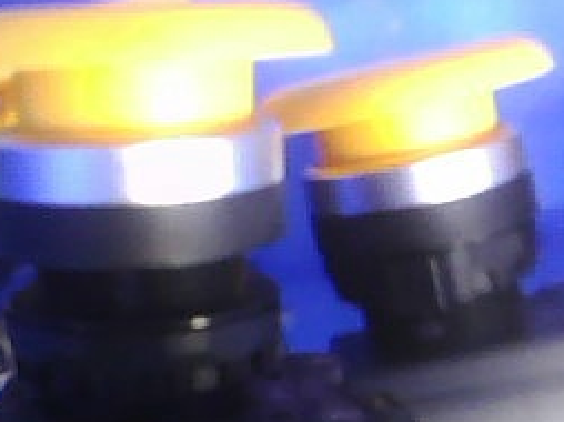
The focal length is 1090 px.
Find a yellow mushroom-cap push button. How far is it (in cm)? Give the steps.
Pixel: (418, 183)
Opposite edges: (402, 60), (471, 345)
Size in the image = √((471 − 402)² + (345 − 60)²) = 293 px
True size ≈ 3.9 cm
Distance = focal length × true size ÷ size in the image = 1090 × 3.9 ÷ 293 = 14.5 cm
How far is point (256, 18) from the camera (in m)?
0.10
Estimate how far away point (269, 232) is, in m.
0.11
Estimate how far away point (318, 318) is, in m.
0.17
